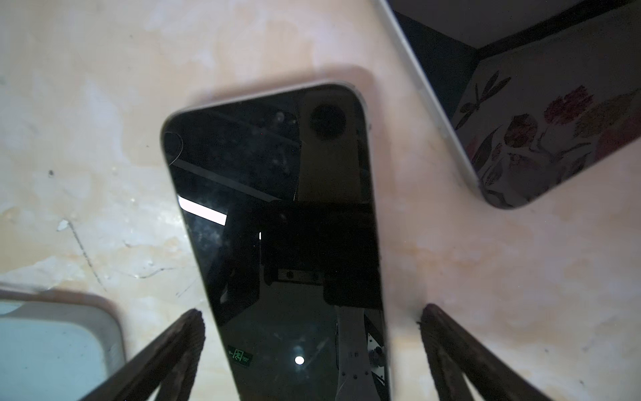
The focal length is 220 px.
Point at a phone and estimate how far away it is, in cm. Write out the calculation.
Pixel: (268, 156)
Endpoints: (196, 256), (377, 239)
Size in pixels = sqrt((377 - 196)^2 + (256 - 239)^2) = 182 px
Actual size ≈ 7.0 cm
Distance from the camera = focal length * actual size / size in pixels = 220 * 7.0 / 182 = 8.5 cm
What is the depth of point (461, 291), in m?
0.094
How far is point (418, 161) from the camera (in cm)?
8.3
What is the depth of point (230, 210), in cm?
8.3
